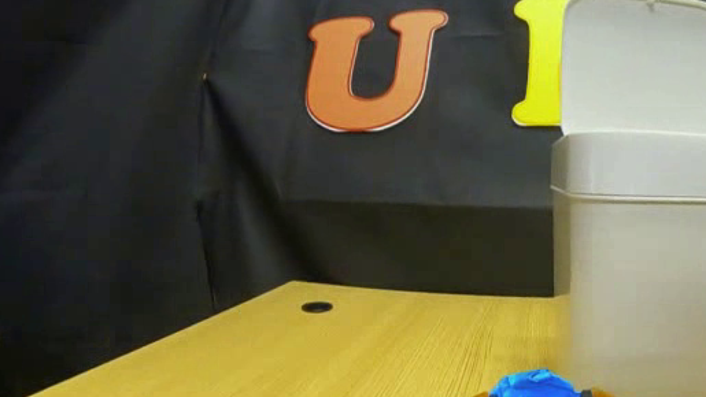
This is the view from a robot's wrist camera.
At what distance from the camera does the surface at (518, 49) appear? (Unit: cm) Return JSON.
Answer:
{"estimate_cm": 72.0}
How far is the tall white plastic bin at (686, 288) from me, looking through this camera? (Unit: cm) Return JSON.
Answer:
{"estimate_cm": 19.4}
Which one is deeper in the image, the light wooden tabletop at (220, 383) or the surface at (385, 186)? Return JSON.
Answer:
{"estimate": "surface at (385, 186)"}
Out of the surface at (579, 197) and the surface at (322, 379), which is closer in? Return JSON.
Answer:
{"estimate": "surface at (579, 197)"}
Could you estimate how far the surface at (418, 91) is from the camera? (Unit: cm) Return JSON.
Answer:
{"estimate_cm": 80.3}
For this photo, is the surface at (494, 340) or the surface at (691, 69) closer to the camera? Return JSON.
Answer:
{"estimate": "surface at (691, 69)"}
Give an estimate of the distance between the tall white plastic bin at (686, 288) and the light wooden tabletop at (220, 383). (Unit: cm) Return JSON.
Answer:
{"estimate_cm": 47.2}
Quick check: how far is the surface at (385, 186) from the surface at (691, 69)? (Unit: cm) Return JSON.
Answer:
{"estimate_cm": 57.4}
